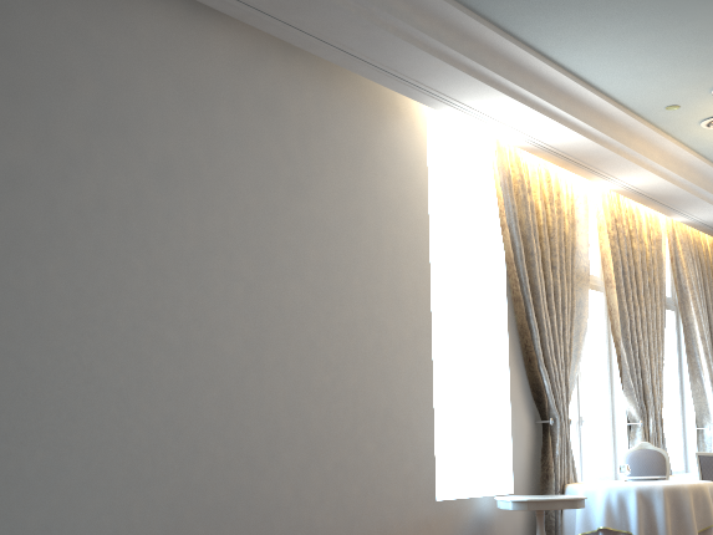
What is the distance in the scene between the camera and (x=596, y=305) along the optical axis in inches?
514

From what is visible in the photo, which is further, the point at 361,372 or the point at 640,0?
the point at 361,372

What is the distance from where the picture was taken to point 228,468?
719 cm

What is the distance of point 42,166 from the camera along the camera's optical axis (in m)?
6.26

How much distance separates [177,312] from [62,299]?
0.89 m

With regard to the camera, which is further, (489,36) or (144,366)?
(489,36)

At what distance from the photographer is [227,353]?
288 inches

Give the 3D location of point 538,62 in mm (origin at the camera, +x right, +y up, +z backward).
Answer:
(1470, 1655, -8901)

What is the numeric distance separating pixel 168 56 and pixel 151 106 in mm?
396

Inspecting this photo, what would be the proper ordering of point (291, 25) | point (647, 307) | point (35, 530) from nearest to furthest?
point (35, 530), point (291, 25), point (647, 307)

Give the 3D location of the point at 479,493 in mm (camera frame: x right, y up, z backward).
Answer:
(1179, -2161, -10481)

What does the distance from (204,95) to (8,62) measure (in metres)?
1.55

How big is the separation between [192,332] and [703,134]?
642cm

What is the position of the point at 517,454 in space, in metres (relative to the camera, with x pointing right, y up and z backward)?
(1.53, -1.78, -10.40)

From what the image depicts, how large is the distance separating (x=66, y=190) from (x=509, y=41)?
12.2 ft

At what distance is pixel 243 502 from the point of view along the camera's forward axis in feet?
23.9

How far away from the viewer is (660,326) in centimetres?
1322

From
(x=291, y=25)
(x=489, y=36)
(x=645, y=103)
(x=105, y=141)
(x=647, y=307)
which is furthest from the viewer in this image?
(x=647, y=307)

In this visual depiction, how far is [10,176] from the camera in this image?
607cm

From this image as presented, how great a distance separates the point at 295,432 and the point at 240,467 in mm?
618

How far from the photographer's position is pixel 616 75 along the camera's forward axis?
937 cm

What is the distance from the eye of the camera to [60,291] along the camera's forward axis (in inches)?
246

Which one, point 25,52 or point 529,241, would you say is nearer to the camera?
point 25,52
